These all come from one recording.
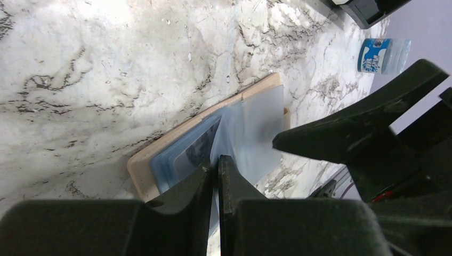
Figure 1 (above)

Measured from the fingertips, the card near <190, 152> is 0.018 m away.
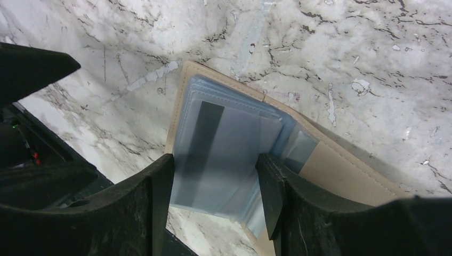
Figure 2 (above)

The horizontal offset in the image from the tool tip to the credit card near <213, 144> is 0.002 m left.
